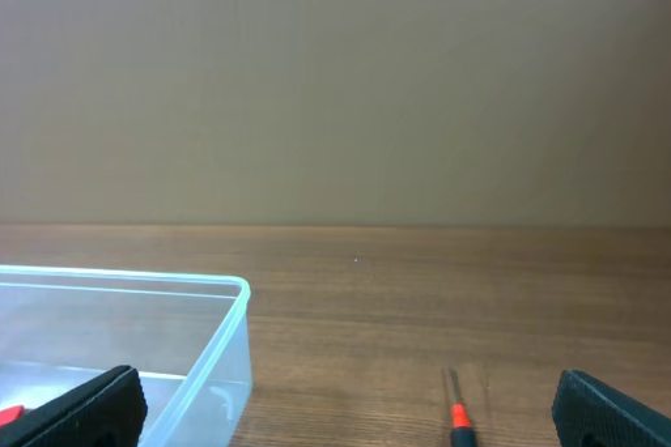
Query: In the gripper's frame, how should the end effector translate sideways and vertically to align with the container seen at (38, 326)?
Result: 270 millimeters left, 151 millimeters down.
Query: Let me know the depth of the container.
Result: 361 millimeters.
